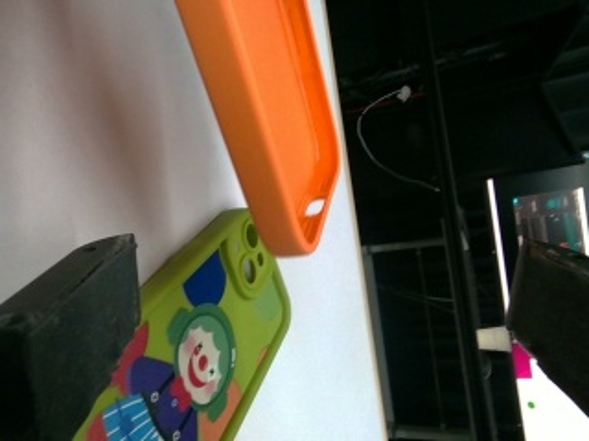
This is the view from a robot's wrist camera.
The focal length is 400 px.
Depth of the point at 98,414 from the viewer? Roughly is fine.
Roughly 11cm from the viewpoint.

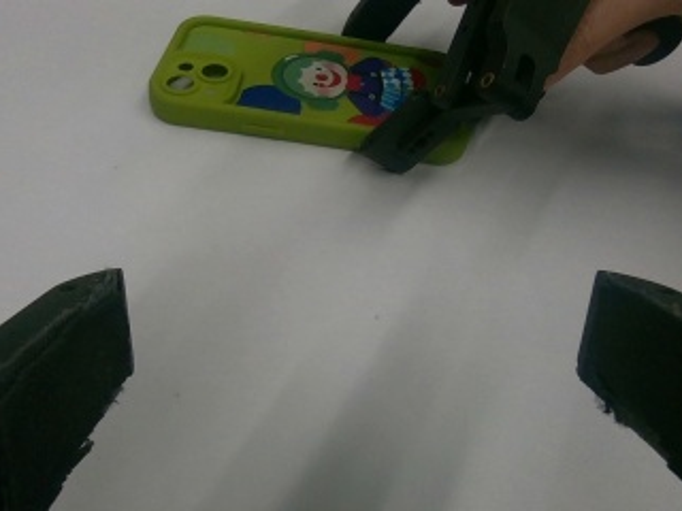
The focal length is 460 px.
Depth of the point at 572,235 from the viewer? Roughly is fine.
Roughly 21cm from the viewpoint.

